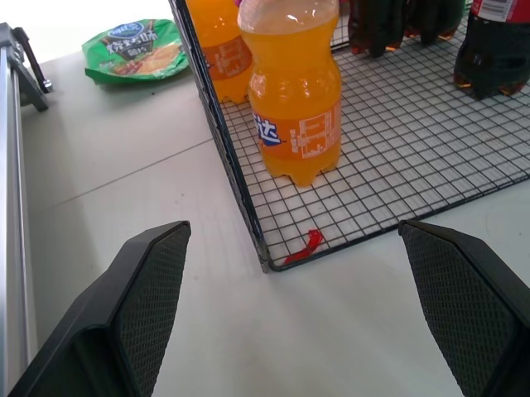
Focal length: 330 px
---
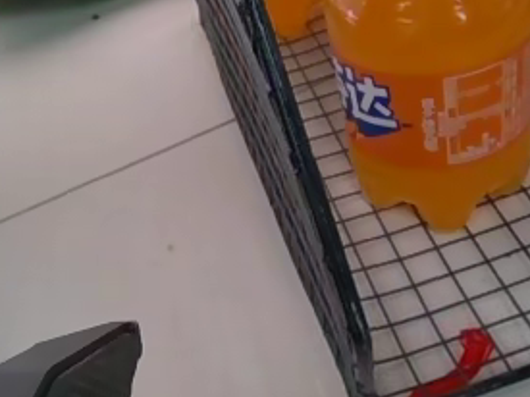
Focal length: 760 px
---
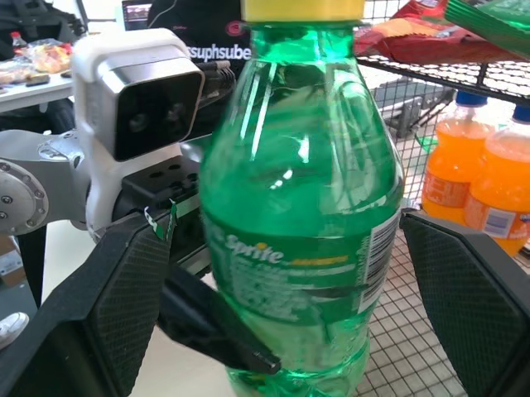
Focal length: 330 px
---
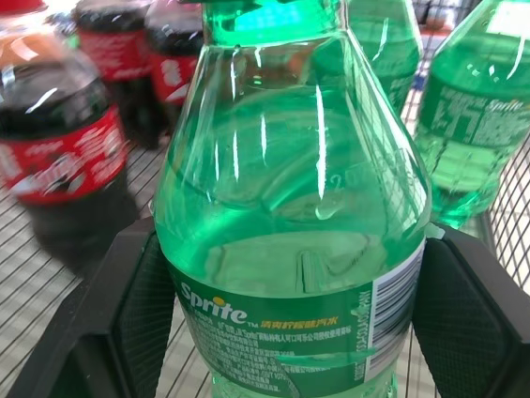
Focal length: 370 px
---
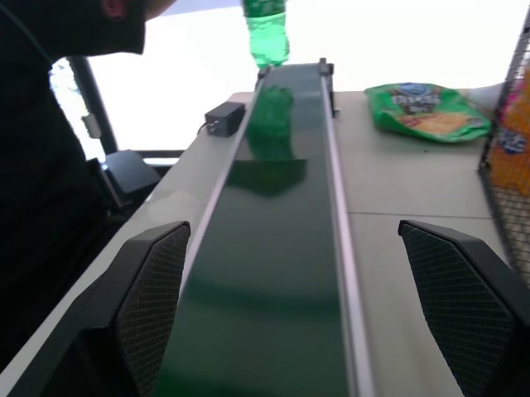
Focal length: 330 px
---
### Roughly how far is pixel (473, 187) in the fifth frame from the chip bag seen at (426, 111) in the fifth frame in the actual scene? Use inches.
Best guess: 6.4 inches.

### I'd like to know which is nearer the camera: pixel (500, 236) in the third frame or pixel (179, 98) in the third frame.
Pixel (179, 98) in the third frame.

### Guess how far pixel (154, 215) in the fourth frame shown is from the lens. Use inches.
Around 2.9 inches.

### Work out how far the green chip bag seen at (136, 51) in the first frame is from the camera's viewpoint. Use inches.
Its depth is about 16.9 inches.

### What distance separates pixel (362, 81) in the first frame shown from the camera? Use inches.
13.5 inches or so.

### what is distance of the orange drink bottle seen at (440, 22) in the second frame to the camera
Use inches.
The depth is 8.0 inches.

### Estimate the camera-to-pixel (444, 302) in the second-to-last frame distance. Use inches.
Estimated at 2.9 inches.

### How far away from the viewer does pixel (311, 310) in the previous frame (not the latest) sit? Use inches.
Approximately 2.5 inches.

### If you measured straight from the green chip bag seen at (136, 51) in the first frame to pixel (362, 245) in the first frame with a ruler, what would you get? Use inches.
They're about 15.3 inches apart.

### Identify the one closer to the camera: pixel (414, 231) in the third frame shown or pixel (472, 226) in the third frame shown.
Pixel (414, 231) in the third frame shown is closest.

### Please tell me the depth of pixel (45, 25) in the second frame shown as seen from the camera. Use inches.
The camera is 16.2 inches from pixel (45, 25) in the second frame shown.

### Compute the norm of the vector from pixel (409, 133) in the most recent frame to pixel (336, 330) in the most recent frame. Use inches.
approx 13.2 inches

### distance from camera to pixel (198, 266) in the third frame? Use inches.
6.2 inches.

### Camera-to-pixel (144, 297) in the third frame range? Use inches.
The camera is 3.0 inches from pixel (144, 297) in the third frame.

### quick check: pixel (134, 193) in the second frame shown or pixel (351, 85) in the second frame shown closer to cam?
Pixel (351, 85) in the second frame shown sits closer.

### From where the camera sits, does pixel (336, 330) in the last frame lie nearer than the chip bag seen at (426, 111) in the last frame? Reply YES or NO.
YES

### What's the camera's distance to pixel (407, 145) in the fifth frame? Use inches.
I'd estimate 16.1 inches.

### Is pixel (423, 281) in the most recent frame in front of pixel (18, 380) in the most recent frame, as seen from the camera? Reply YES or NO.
NO

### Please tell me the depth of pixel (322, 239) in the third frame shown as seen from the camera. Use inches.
Roughly 3.4 inches from the viewpoint.

